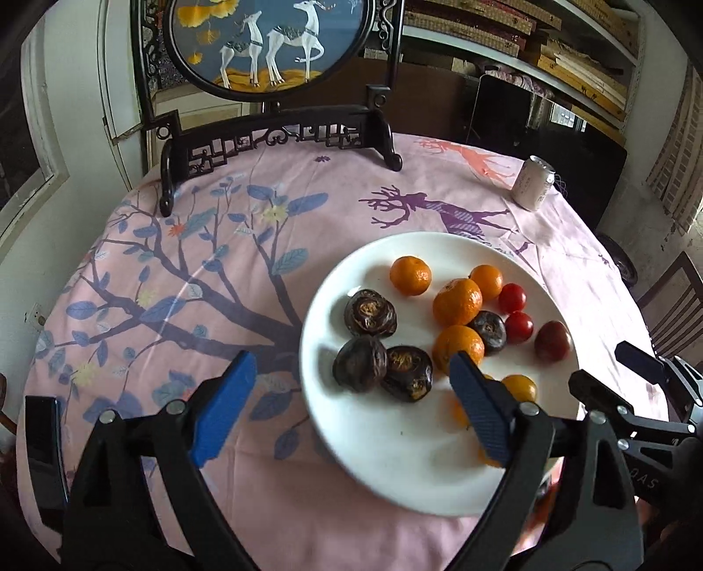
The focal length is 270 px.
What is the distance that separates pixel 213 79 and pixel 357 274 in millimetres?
334

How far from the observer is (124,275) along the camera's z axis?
24.1 centimetres

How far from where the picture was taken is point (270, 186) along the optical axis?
35.3 cm

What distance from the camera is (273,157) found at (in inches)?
16.31

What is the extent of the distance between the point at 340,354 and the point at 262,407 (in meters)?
0.073

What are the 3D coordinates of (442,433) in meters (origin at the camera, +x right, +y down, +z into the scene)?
(0.068, 0.115, 0.169)

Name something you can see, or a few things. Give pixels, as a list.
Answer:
- wrinkled dark water chestnut (360,363)

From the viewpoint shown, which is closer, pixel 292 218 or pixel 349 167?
pixel 292 218

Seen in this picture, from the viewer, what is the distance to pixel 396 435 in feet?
0.548

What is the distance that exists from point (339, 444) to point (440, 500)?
3.09 inches

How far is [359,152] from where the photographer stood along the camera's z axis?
1.479 ft

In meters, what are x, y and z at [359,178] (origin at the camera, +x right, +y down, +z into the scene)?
(0.012, -0.149, 0.386)

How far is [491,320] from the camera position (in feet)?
0.691

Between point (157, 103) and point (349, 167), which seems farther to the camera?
point (157, 103)

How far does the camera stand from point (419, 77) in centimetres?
82.0

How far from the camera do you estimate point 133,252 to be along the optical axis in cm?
26.7

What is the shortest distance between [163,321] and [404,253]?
0.805 feet

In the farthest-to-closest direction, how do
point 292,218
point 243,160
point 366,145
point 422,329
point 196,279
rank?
point 366,145 → point 243,160 → point 292,218 → point 196,279 → point 422,329
